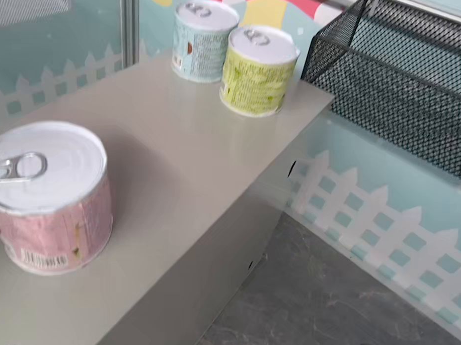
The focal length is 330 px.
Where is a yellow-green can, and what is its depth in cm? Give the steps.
Location: (263, 53)
Endpoints: (251, 116), (267, 26)
Size in the image = sqrt((267 - 251)^2 + (116 - 26)^2) = 91 px
Real size ≈ 9.5 cm
Depth = focal length * real size / size in the image = 330 * 9.5 / 91 = 34.5 cm
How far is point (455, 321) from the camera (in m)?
0.630
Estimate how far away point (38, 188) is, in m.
0.193
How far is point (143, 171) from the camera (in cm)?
29.4
